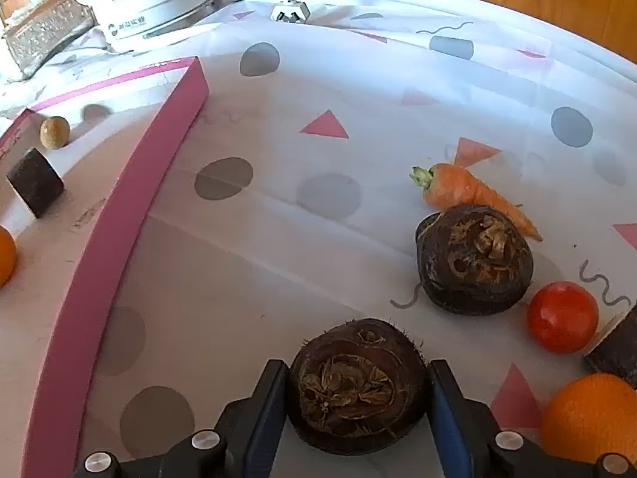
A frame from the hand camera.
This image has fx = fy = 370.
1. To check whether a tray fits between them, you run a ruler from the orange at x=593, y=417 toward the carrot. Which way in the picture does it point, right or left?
Left
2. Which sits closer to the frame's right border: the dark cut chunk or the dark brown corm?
The dark cut chunk
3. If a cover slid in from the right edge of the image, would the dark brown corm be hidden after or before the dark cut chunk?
After
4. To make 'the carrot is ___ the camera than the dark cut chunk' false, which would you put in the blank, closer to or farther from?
Closer to
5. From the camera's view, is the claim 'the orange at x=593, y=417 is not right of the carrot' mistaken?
Yes
